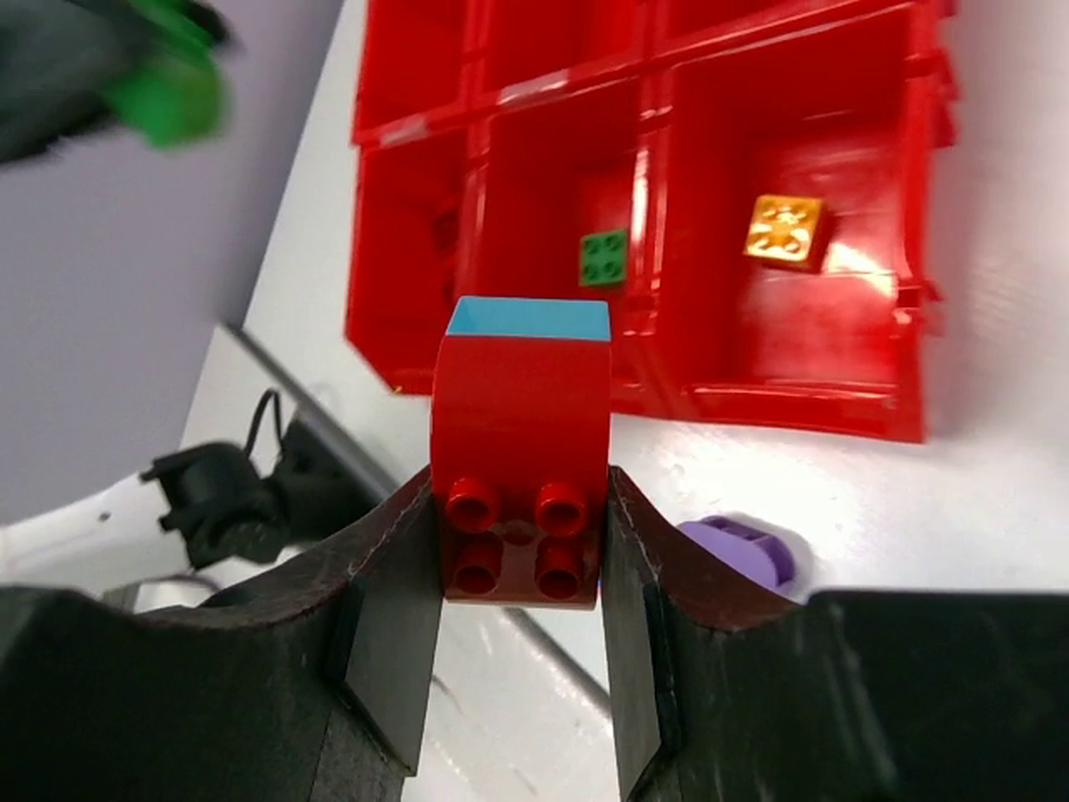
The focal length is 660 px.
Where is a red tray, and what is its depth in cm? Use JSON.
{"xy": [521, 129], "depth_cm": 39.0}
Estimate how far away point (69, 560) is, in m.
0.419
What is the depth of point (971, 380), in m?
0.299
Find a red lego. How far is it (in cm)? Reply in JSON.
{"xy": [521, 376], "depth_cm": 12.0}
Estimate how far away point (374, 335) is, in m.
0.477
